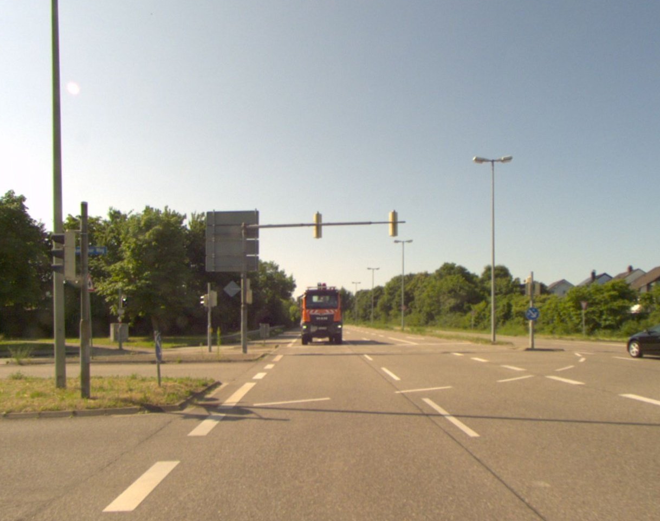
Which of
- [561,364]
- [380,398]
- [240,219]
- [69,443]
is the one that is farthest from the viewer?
[240,219]

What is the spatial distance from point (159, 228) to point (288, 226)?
623 inches

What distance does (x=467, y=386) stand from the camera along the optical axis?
36.3 ft

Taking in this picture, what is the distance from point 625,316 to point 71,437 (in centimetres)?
4504

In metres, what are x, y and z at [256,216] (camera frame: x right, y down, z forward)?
(-3.48, -1.92, 23.34)

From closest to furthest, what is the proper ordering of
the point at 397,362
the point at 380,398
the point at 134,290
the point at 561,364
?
the point at 380,398
the point at 561,364
the point at 397,362
the point at 134,290

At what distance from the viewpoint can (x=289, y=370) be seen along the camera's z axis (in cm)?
1570

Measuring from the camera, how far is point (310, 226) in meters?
23.0

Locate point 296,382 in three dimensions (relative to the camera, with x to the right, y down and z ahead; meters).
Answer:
(-0.92, 3.24, 12.71)

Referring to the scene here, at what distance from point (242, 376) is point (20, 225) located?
21201mm

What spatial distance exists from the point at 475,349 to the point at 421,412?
635 inches

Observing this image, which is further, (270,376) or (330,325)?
(330,325)

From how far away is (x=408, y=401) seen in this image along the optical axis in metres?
9.32

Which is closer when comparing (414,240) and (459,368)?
(459,368)

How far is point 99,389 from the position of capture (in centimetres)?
1057

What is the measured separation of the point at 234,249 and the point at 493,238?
14.4 m

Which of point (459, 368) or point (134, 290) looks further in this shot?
point (134, 290)

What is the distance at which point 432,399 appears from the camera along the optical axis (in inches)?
371

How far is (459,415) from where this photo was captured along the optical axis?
7888 mm

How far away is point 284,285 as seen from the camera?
75.9m

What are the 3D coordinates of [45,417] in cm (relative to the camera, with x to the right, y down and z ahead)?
(-463, 255, 763)

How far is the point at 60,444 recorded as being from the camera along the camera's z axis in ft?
20.9

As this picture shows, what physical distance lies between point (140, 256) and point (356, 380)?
2723 centimetres
